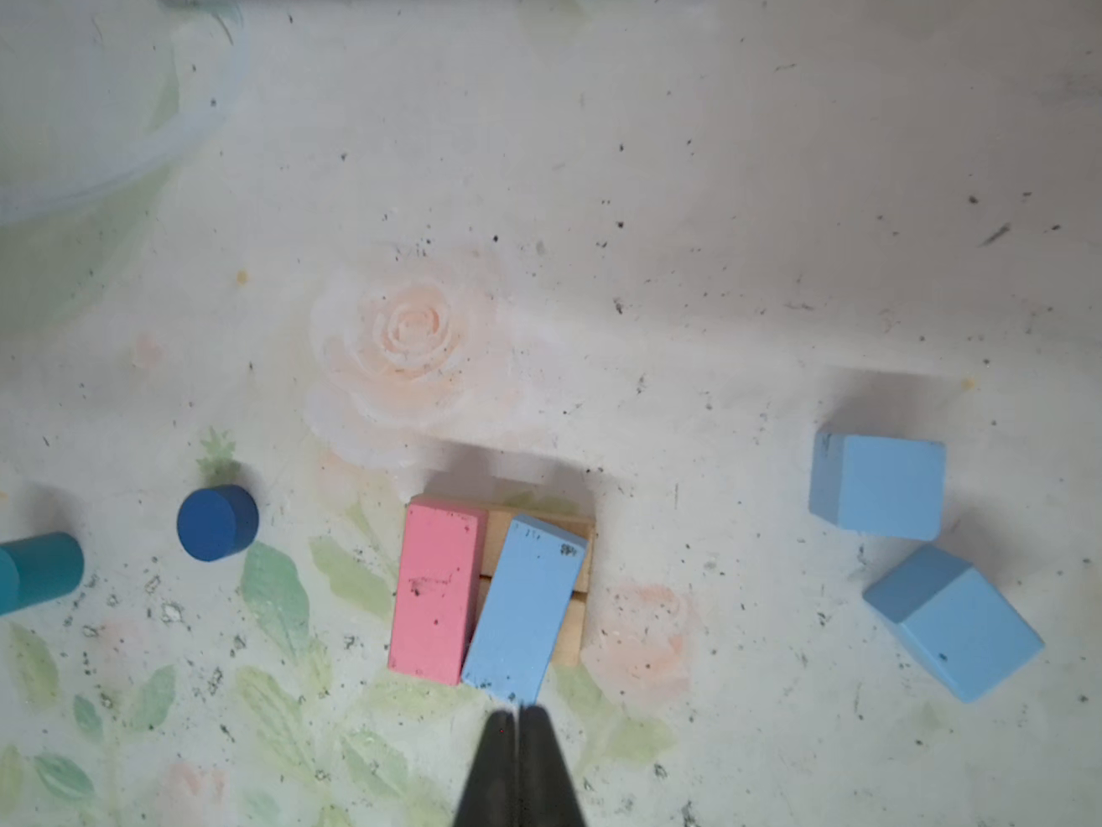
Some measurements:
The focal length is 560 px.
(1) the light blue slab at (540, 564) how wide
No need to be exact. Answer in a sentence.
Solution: From the image, the width of the light blue slab at (540, 564) is estimated at 1 inch.
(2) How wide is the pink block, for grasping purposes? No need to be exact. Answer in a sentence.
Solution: The pink block is roughly 1 inch across.
